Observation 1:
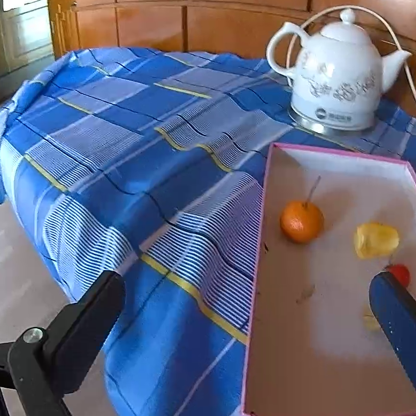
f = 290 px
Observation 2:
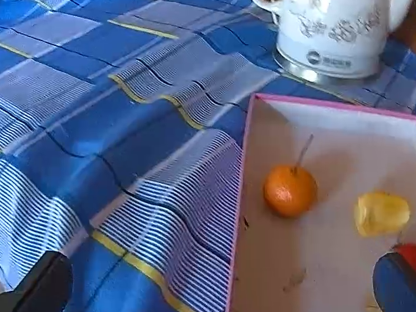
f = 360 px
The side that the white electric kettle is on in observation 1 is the right.
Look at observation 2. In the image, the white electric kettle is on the right.
